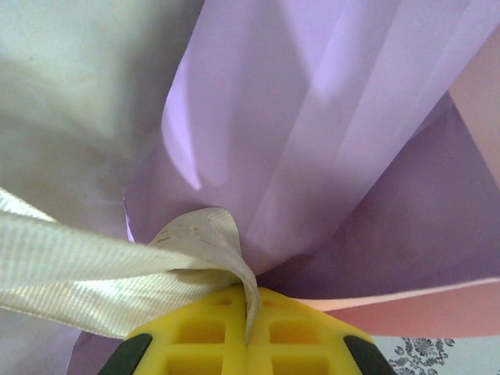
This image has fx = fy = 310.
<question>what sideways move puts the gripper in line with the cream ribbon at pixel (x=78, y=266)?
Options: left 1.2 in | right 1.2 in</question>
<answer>left 1.2 in</answer>
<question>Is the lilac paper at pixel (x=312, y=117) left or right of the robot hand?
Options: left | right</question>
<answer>right</answer>
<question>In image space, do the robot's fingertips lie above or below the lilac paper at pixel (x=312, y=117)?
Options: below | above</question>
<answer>below</answer>
